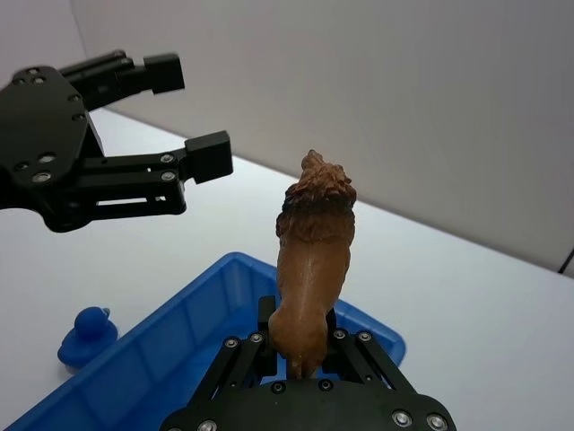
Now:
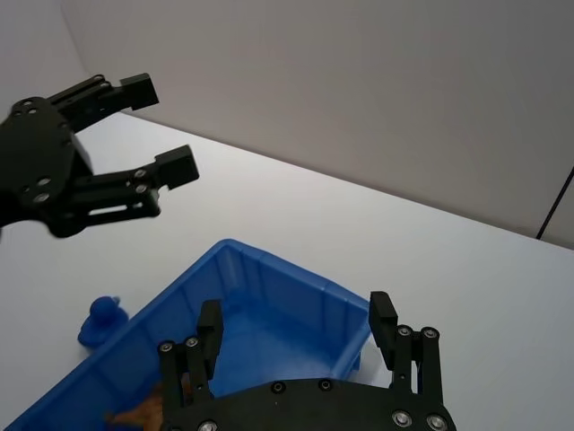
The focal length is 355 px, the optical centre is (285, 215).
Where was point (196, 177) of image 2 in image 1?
[230, 172]
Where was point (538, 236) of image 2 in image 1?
[561, 271]
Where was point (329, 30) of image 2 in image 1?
[353, 45]
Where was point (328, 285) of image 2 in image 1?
[349, 311]
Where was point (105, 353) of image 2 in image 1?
[91, 373]
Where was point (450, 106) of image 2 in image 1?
[477, 129]
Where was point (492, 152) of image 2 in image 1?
[519, 179]
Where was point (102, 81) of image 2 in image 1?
[123, 57]
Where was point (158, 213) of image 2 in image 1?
[183, 210]
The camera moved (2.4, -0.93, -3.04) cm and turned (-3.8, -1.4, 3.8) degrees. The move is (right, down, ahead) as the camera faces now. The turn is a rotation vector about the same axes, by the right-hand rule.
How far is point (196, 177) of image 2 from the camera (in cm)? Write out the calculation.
Same point in image 1: (230, 172)
Lens distortion: small
Corrected for the turn = (230, 172) rotated by (3.8, 1.4, -3.8) degrees = (235, 152)
Parallax in x = 235 - 196 = 39 px
Pixels from centre = 235 - 285 = -50 px
Depth = (focal length * move right - pixels from centre * move ahead) / parallax = (355 * 2.4 - (-50) * (-3.04)) / 39 = (852 - 152) / 39 = 700 / 39 = 17.9 cm
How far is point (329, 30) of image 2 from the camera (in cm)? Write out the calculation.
Same point in image 1: (353, 45)
Lens distortion: small
Corrected for the turn = (353, 45) rotated by (3.8, 1.4, -3.8) degrees = (352, 10)
Parallax in x = 352 - 329 = 23 px
Pixels from centre = 352 - 285 = 67 px
Depth = (focal length * move right - pixels from centre * move ahead) / parallax = (355 * 2.4 - 67 * (-3.04)) / 23 = (852 - (-203.68)) / 23 = 1055.68 / 23 = 45.9 cm
